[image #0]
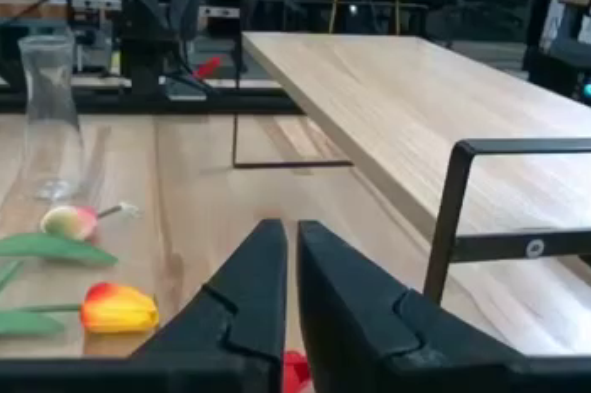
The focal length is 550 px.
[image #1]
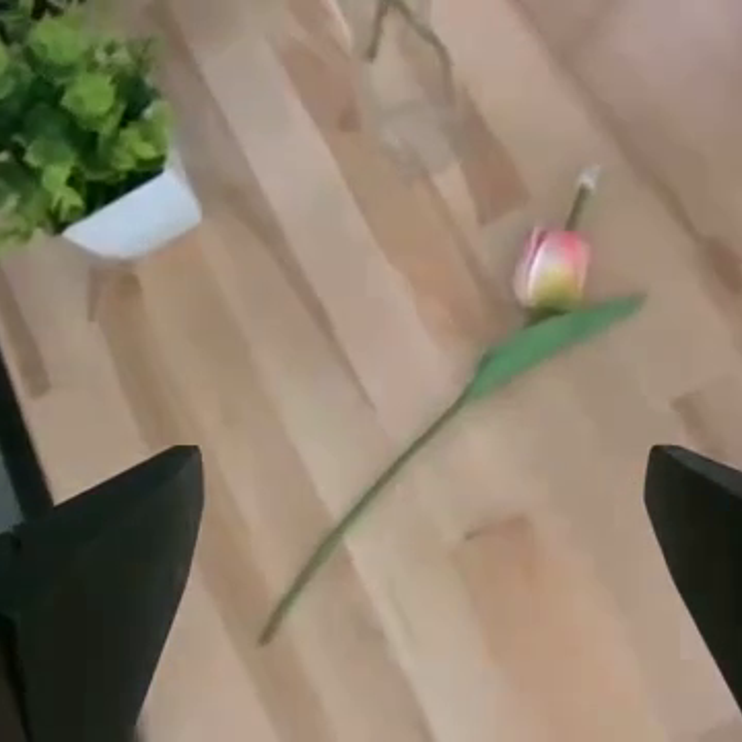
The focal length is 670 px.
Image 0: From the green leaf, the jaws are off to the right as seen in the photo.
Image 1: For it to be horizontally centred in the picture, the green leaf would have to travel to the left.
